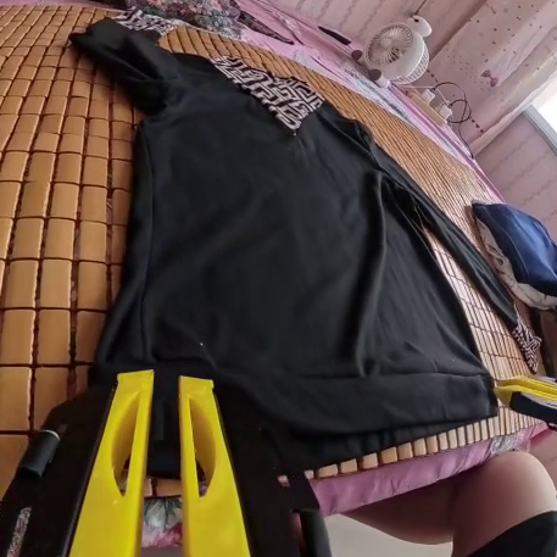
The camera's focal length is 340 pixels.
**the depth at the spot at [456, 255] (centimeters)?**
The spot at [456, 255] sits about 56 centimeters away.

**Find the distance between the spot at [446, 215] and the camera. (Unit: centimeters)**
It's 67 centimeters away.

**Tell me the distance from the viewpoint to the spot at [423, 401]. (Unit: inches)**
Around 12 inches.

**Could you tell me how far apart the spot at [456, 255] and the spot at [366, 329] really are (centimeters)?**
My estimate is 34 centimeters.

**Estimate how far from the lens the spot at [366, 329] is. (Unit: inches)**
12 inches, roughly.

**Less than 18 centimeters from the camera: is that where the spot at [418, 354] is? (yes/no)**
no

